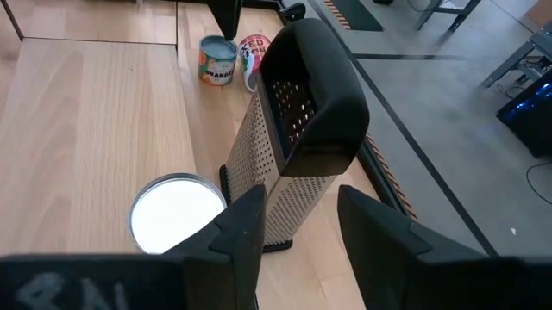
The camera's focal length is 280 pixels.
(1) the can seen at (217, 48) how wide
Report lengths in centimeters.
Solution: 5.7 cm
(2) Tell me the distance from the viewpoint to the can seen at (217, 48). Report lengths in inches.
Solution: 17.9 in
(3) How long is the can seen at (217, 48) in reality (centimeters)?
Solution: 8.0 cm
